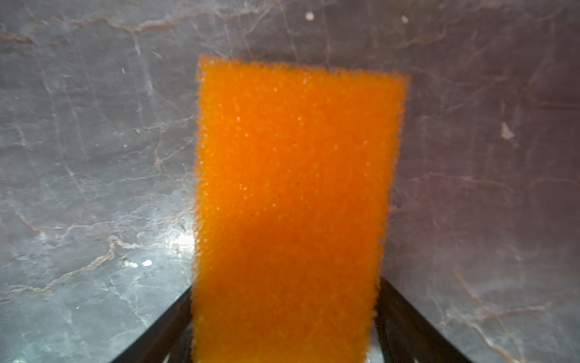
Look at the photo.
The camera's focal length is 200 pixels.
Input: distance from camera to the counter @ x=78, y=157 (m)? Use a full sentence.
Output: In this image, the depth of the counter @ x=78, y=157 is roughly 0.092 meters.
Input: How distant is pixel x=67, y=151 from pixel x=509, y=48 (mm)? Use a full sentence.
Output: The distance of pixel x=509, y=48 from pixel x=67, y=151 is about 194 millimeters.
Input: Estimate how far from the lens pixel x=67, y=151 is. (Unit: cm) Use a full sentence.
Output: From the lens, pixel x=67, y=151 is about 9.2 centimeters away.
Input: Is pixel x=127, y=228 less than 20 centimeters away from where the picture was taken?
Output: Yes.
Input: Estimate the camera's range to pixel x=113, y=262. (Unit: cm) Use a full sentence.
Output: From where the picture was taken, pixel x=113, y=262 is about 9.8 centimeters away.
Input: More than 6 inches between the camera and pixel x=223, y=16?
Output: No.
